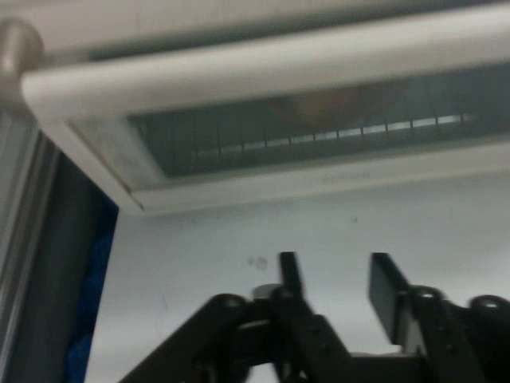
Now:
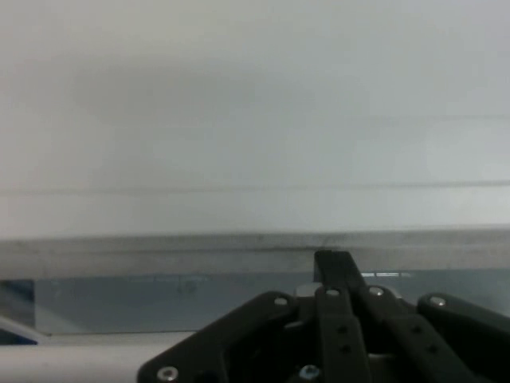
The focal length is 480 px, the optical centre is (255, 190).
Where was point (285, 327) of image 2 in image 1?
moved
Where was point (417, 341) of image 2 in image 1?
on the gripper
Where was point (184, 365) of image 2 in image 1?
on the gripper
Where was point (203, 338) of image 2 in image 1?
on the gripper
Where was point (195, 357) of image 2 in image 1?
on the gripper
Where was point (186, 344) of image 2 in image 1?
on the gripper
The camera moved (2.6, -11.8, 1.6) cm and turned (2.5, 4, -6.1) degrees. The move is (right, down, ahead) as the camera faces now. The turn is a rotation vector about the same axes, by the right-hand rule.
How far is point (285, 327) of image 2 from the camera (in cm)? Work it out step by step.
Same point in image 1: it moved, so can't triangulate
Estimated depth ≈ 12.6 cm
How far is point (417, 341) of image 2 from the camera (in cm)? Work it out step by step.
Same point in image 1: it moves with the camera, so can't triangulate
Estimated depth ≈ 10.6 cm
